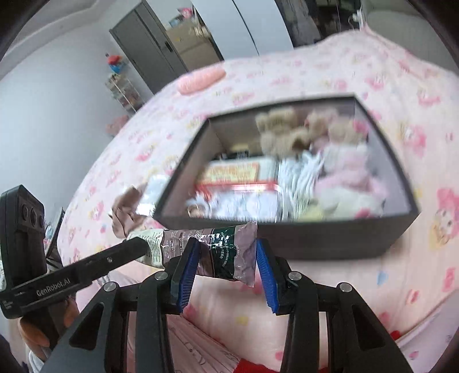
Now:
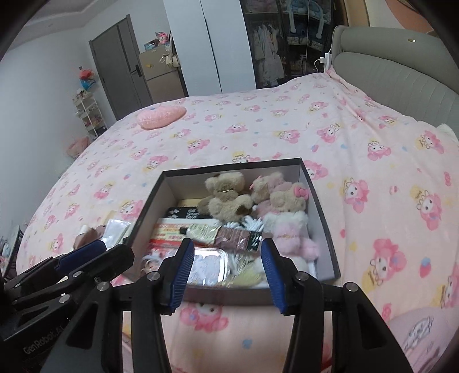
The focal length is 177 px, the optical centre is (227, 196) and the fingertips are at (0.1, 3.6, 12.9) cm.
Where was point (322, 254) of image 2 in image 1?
[390, 192]
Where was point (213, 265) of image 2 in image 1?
[267, 205]
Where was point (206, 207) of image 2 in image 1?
[257, 146]
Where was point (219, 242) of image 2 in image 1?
[275, 177]
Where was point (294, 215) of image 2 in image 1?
[357, 147]
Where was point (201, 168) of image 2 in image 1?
[248, 110]
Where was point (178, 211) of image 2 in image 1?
[226, 156]
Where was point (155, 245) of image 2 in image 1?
[201, 189]
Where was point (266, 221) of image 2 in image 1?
[328, 152]
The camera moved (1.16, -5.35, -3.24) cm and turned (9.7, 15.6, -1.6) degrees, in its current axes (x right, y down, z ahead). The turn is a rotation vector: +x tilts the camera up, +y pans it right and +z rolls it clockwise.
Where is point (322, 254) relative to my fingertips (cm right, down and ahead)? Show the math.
Match in image 1: (390, 192)
Lens distortion: too large to triangulate
Depth by eye ≈ 21.6 cm
Right of the camera ≈ 13.5 cm
Down from the camera ≈ 8.3 cm
Offset = (right, down, depth) - fingertips = (13.5, 8.3, 21.6) - (0.1, 3.6, 12.9) = (13.4, 4.7, 8.7) cm
Is that point where the fingertips would close? no
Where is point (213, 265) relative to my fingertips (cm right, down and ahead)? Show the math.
Match in image 1: (267, 205)
Lens distortion: too large to triangulate
Depth by eye ≈ 24.3 cm
Right of the camera ≈ -2.0 cm
Down from the camera ≈ 10.0 cm
Offset = (right, down, depth) - fingertips = (-2.0, 10.0, 24.3) - (0.1, 3.6, 12.9) = (-2.1, 6.4, 11.4) cm
Is that point where the fingertips would close? no
